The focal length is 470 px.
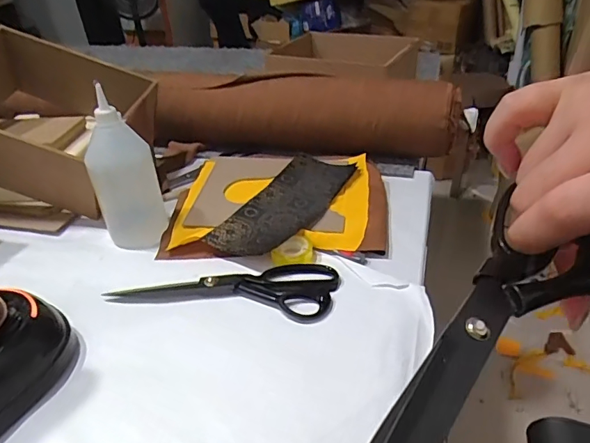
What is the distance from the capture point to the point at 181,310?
49.6cm

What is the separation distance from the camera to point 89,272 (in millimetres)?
552

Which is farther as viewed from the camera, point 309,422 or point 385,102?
point 385,102

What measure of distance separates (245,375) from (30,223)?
0.433 metres

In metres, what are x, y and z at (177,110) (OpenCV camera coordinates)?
(-0.203, -0.191, 0.802)

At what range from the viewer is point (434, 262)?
49.22 inches

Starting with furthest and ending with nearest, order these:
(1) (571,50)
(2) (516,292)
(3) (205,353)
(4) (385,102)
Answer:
(1) (571,50) > (4) (385,102) > (3) (205,353) > (2) (516,292)

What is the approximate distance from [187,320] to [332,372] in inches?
6.35

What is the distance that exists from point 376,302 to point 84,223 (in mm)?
420

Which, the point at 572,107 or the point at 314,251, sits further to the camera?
the point at 314,251

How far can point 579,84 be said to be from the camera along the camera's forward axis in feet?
0.739

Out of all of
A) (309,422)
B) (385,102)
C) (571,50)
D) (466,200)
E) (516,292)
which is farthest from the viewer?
(466,200)

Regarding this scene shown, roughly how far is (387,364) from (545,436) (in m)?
0.223

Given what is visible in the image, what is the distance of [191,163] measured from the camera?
2.587 ft

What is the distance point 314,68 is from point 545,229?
0.749m

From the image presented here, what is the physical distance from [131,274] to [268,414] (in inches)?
9.96

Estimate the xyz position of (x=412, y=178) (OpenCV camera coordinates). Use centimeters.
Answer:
(17.8, -6.5, 70.9)

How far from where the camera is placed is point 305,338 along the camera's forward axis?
456 mm

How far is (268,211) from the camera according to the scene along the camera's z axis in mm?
621

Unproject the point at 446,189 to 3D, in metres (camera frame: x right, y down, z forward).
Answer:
(0.653, -0.140, 2.015)

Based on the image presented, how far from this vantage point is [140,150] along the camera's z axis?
57.0 centimetres

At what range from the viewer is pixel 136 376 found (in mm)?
428

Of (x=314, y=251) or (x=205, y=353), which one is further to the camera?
(x=314, y=251)
